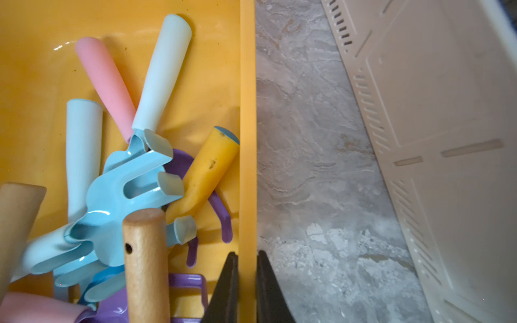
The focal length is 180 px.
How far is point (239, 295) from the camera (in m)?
0.073
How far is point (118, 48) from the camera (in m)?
0.162
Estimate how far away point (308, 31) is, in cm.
16.6
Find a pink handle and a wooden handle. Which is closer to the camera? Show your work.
Pink handle: pixel (97, 62), depth ≈ 14.4 cm
Wooden handle: pixel (144, 223), depth ≈ 8.6 cm
Compare the depths: 8.6 < 14.4
Closer: wooden handle
